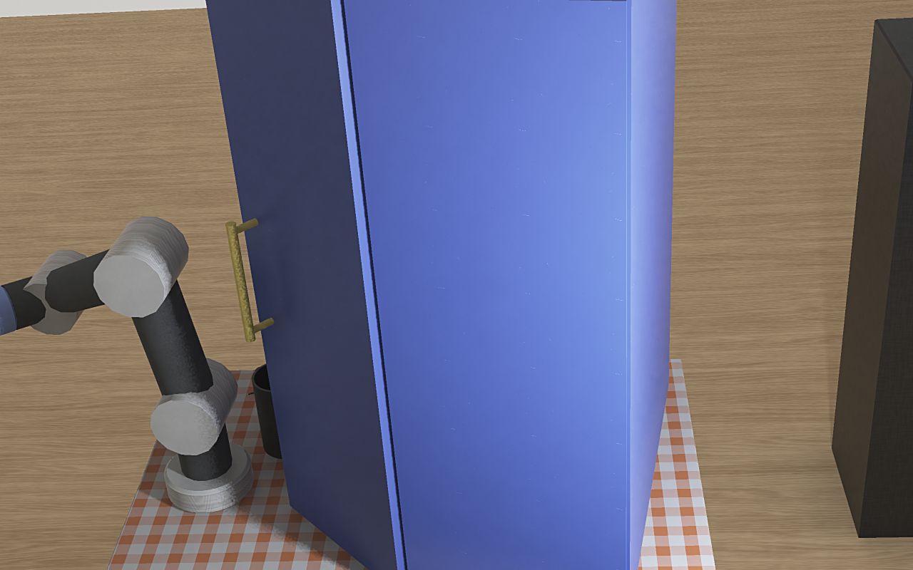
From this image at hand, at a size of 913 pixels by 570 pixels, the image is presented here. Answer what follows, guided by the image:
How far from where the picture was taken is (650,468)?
1.608m

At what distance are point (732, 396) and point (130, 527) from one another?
2.026 m

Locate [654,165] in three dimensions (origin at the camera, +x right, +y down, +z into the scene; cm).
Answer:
(20.4, -12.3, 139.7)

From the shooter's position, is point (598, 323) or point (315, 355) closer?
point (598, 323)

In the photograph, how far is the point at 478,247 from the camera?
125.0 cm

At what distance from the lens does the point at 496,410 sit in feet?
4.413

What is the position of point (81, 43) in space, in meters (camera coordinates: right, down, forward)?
(-1.601, -1.031, 5.784)

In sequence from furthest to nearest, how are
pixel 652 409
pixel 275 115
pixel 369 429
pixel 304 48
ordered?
pixel 652 409, pixel 369 429, pixel 275 115, pixel 304 48

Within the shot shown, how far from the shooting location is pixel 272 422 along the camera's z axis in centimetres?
170.3

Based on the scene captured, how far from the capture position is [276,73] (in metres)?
1.266

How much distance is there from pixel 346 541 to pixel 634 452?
0.377 m

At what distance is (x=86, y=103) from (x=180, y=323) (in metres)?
3.903

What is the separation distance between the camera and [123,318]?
12.643 feet

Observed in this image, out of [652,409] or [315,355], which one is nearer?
[315,355]

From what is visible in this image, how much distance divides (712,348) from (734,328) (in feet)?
0.385

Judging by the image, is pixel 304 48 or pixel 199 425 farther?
pixel 199 425

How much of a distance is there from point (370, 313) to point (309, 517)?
403 millimetres

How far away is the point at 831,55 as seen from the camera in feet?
16.900

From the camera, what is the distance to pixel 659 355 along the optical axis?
5.330 feet

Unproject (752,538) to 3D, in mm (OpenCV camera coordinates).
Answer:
(638, 546, 2915)

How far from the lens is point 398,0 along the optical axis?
44.86 inches

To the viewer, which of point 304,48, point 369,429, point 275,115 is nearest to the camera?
point 304,48

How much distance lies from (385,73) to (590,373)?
35.0 cm
